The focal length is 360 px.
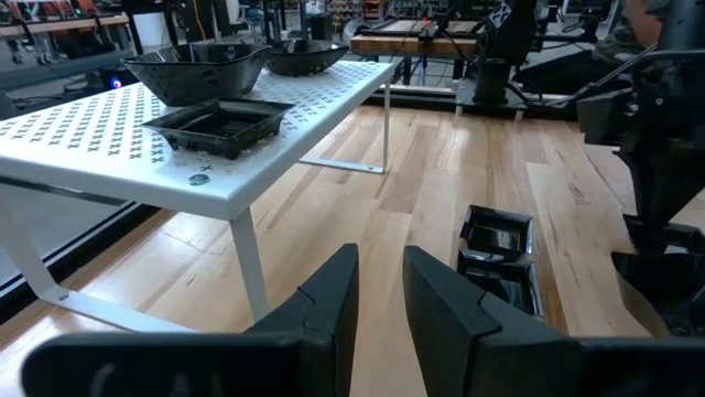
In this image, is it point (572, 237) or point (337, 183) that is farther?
point (337, 183)

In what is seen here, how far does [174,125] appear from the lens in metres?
0.210

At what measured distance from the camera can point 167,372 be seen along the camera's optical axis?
35 millimetres

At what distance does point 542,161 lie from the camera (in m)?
0.501

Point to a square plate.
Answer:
(220,119)

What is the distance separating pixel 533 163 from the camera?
49.8 cm

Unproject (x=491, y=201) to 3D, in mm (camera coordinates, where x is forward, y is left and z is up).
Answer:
(413, -159, 1)

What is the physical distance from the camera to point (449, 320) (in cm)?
7.0

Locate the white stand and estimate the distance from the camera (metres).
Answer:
(99, 133), 0.227 metres

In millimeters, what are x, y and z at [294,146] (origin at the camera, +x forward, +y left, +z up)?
(212, 36, 33)

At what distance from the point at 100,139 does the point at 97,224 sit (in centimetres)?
18.2

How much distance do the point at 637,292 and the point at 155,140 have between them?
372 millimetres

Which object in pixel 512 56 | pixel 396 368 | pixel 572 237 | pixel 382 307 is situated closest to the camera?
pixel 396 368

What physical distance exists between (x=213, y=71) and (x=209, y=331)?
0.192 m

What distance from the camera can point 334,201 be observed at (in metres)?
0.417

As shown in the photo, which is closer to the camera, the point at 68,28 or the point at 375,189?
the point at 375,189

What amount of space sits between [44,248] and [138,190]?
235 millimetres

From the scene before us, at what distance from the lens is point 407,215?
0.390 metres

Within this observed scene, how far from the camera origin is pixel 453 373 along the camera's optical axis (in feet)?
0.227
